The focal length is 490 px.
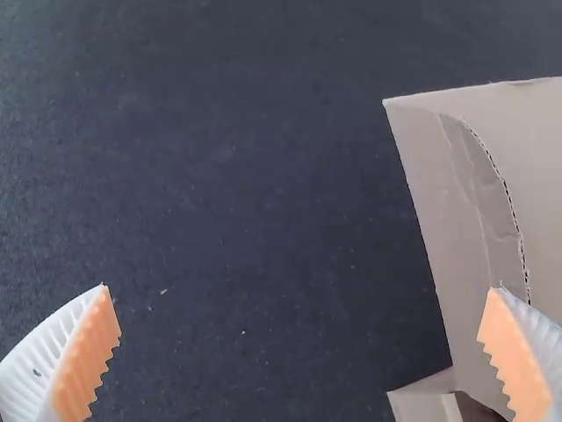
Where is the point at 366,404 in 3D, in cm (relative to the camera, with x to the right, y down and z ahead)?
(3.7, 10.7, 26.2)

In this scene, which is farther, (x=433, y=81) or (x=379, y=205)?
(x=433, y=81)

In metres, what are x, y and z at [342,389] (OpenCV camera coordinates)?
(0.022, 0.098, 0.263)

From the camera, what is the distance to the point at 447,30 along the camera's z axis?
368 millimetres

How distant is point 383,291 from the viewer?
11.26 inches

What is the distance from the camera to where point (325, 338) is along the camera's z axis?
0.273m

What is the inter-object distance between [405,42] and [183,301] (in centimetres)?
25.6

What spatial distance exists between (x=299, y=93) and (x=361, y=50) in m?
0.066

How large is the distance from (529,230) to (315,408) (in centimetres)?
15.3

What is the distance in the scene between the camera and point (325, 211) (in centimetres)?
29.9

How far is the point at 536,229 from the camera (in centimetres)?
19.0

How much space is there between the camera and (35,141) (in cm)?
29.0

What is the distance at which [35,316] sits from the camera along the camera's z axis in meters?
0.252

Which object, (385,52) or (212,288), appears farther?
(385,52)

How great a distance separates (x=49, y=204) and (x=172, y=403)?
0.150 metres

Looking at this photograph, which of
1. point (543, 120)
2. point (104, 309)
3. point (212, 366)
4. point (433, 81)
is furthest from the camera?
point (433, 81)

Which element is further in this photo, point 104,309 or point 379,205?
point 379,205

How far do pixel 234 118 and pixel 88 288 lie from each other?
146 millimetres

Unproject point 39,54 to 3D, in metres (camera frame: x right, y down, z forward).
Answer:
(-0.214, -0.135, 0.315)

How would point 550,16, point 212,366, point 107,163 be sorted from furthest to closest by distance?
point 550,16, point 107,163, point 212,366

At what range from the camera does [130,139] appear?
0.299m

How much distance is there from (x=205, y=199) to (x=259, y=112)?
0.231ft

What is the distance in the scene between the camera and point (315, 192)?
0.992ft
